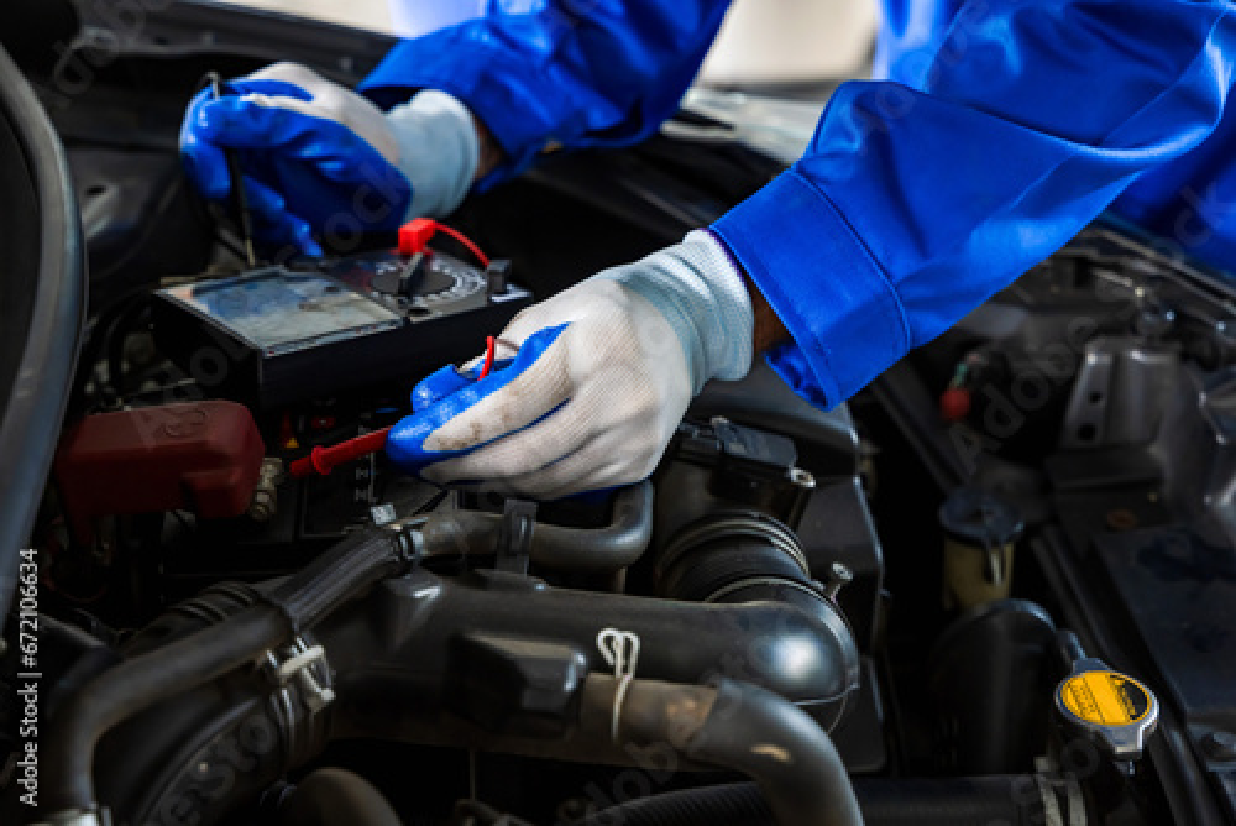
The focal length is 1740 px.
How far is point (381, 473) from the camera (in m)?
0.780
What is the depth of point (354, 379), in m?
0.828
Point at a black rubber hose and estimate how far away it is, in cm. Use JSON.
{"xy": [206, 659], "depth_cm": 59.7}
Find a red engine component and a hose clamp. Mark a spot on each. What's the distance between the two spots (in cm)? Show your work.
Red engine component: at (159, 463), depth ≈ 70.5 cm
Hose clamp: at (621, 666), depth ≈ 66.0 cm
Offset across the image ≈ 20.2 cm
Depth offset = 70.5 − 66.0 = 4.5 cm
Total distance = √(offset across the image² + depth offset²) = √(20.2² + 4.5²) = 20.7 cm
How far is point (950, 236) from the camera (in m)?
0.820
